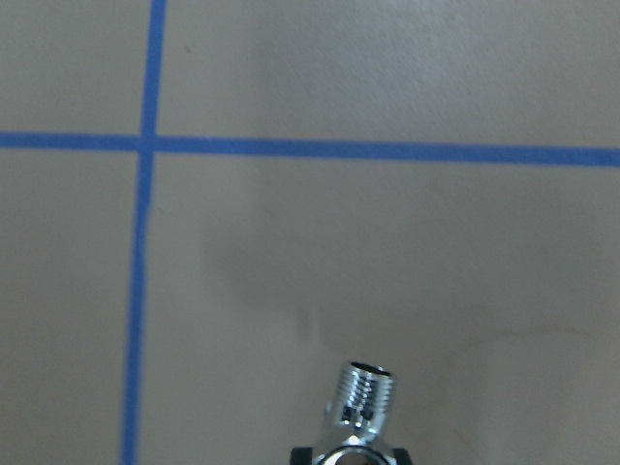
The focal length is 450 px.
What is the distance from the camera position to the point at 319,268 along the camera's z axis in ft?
0.857

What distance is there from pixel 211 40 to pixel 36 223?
16.0 centimetres

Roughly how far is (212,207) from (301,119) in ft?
0.247

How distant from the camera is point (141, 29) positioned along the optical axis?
0.921 feet

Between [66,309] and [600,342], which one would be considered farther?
[66,309]

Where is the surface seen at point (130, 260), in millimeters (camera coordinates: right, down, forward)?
(-110, 18, 273)

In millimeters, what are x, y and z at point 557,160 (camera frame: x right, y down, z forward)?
(140, -40, 252)

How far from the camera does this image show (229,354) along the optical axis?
0.865ft

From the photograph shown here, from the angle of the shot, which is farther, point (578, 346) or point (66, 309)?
point (66, 309)

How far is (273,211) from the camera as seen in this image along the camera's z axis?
26.6 centimetres

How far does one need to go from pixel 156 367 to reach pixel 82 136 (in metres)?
0.151

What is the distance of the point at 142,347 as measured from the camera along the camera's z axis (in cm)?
26.9

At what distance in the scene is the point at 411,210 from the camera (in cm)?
25.8

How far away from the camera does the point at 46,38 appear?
29.1 cm

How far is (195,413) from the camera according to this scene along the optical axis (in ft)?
0.864

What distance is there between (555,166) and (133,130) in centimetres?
25.1
